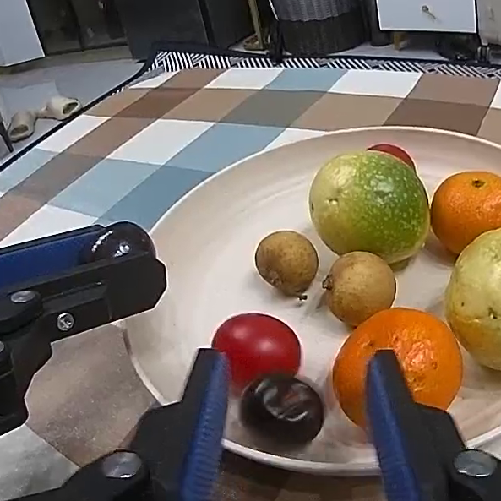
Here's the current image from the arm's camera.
how far the plate at (208,237) from the small dark purple fruit at (282,409)
I need it in mm.
About 125 millimetres

For my lab report, what is the width of the small dark purple fruit at (282,409) in mm?
About 26 millimetres

What's the distance to the red tomato at (259,344) from the camera position in mm?
About 169 millimetres

Distance between the red tomato at (259,344) and the green fruit at (367,203) please
I need it in mm.
About 69 millimetres

